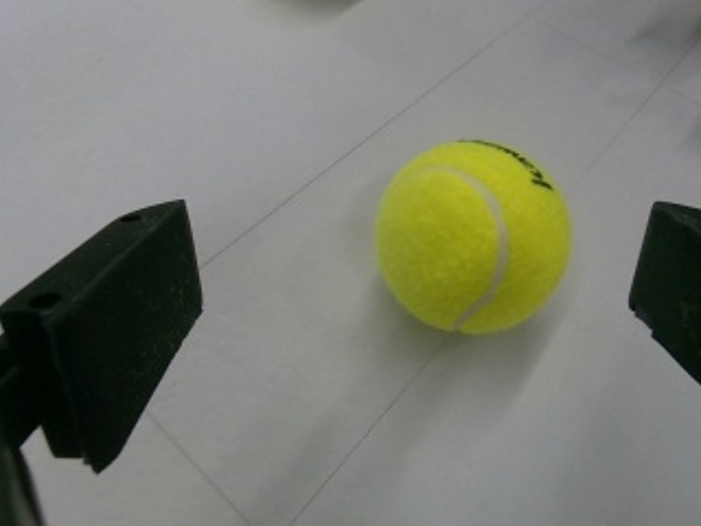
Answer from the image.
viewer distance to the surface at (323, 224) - 208 millimeters
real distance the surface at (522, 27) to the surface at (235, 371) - 265 millimeters
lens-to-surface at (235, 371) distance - 174 millimeters
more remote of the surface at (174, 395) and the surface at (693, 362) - the surface at (174, 395)
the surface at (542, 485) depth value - 154 millimeters
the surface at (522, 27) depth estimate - 289 millimeters
